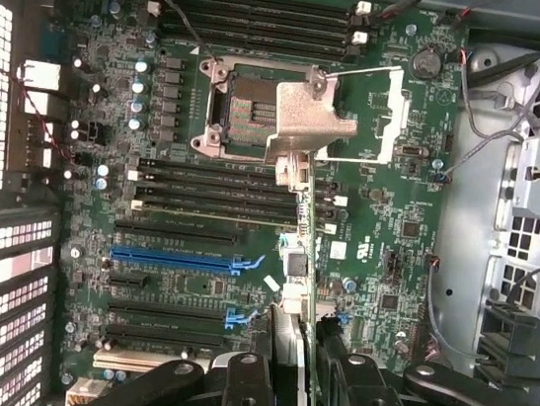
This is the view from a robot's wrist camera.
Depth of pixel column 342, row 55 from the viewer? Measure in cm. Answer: Roughly 28.4 centimetres
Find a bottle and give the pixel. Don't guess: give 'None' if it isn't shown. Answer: None
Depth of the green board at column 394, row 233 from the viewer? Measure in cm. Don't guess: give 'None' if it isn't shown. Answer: Roughly 29.6 centimetres
